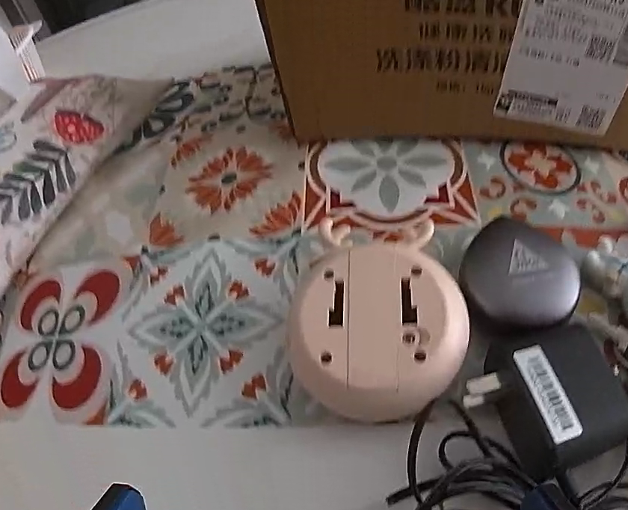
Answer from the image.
> Which one is closer to the lens, the spot at pixel [121, 169] or the spot at pixel [217, 257], in this image?
1. the spot at pixel [217, 257]
2. the spot at pixel [121, 169]
1
> Could you figure out which of the spot at pixel [385, 505] and the spot at pixel [546, 100] is farther away?
1. the spot at pixel [385, 505]
2. the spot at pixel [546, 100]
2
> Estimate how far the spot at pixel [121, 169] lies from the spot at pixel [451, 295] in the physical scene.
1. 13 cm
2. 7 cm
3. 25 cm
4. 3 cm
3
> What is the distance between the camera and the spot at pixel [488, 378]?
1. 16 cm
2. 34 cm
1
> What's the depth to the spot at pixel [506, 193]?
1. 24 cm
2. 12 cm
1
> I'm wondering how far the spot at pixel [546, 100] is from the spot at pixel [385, 505].
1. 23 cm
2. 32 cm
3. 16 cm
4. 11 cm
1
